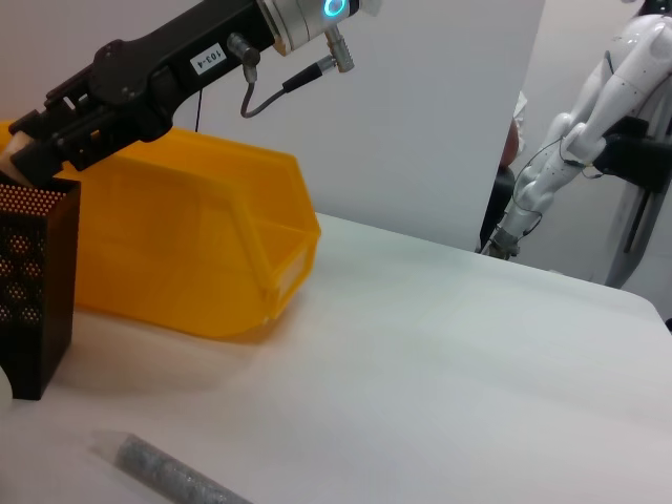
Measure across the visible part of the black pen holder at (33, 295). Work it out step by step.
True span ≈ 12.3 cm
Edge pixels: (40, 189), (40, 398)
Span in pixels = 398 - 189 = 209 px
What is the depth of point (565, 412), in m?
0.465
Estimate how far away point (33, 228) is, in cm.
32.4
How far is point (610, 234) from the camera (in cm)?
219.9
